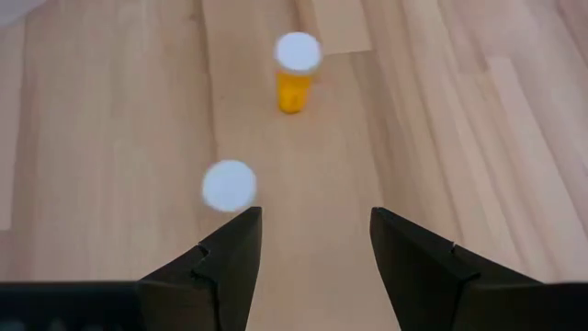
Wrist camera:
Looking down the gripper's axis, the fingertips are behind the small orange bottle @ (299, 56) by 3.3 inches.
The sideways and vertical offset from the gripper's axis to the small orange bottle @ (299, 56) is 0.3 inches to the left and 2.2 inches up.
